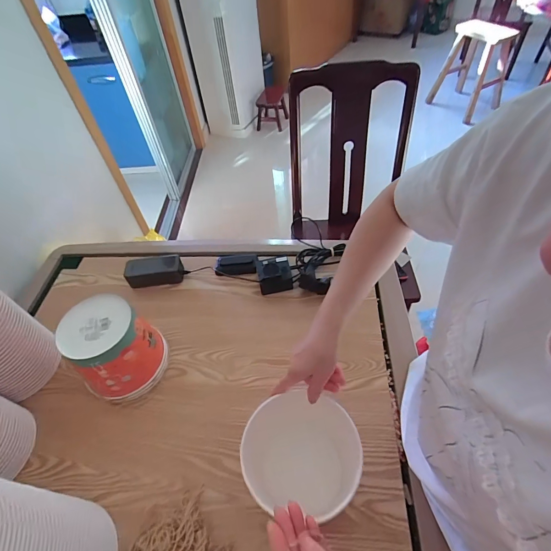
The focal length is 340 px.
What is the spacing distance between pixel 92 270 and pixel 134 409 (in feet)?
1.35

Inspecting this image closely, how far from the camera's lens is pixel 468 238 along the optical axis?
1.130 feet

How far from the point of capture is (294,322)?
0.75m

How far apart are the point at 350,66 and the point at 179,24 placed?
167.7cm

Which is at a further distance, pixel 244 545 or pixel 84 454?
pixel 84 454

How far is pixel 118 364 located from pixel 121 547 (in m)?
0.27

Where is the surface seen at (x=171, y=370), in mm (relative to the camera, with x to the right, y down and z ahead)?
(-213, 194, 700)

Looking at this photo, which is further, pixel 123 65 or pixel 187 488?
pixel 123 65

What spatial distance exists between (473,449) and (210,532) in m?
0.42

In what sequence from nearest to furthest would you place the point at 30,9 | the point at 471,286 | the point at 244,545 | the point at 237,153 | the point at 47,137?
the point at 471,286 < the point at 244,545 < the point at 30,9 < the point at 47,137 < the point at 237,153

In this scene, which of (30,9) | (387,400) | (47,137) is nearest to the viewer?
(387,400)

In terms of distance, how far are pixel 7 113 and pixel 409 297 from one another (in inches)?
60.32

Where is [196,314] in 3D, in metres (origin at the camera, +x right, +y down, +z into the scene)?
(-0.179, 0.089, 0.781)

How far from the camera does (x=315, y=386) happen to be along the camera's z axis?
1.557 ft

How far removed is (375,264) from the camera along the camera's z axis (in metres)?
0.48

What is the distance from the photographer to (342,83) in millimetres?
1083

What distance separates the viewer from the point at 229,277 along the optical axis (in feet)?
2.73

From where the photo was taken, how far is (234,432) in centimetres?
61.4

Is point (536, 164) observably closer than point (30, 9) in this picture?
Yes

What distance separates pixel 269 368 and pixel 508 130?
1.794 feet

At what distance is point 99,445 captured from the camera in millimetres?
619

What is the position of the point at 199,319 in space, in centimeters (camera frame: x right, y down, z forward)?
(-17.2, 10.0, 77.2)

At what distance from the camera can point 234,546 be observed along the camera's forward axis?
0.51 meters
